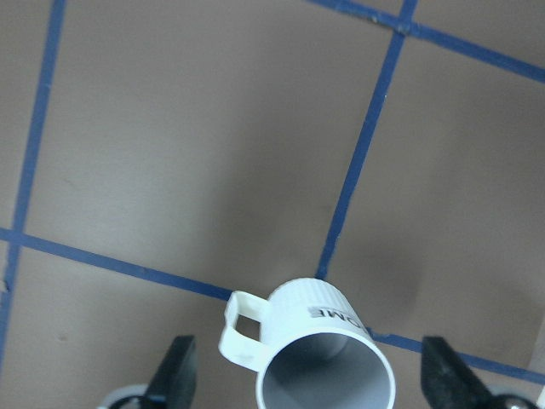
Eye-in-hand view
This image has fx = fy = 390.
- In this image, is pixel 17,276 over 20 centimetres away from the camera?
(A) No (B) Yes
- B
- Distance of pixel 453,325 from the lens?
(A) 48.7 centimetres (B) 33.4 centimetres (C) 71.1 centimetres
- B
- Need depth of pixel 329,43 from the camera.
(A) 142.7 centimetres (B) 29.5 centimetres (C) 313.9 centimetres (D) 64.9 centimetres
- B
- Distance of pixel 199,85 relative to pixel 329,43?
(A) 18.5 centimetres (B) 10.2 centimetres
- B
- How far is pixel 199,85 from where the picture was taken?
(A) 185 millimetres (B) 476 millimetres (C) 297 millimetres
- C
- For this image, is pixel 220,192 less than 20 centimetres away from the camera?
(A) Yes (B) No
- B
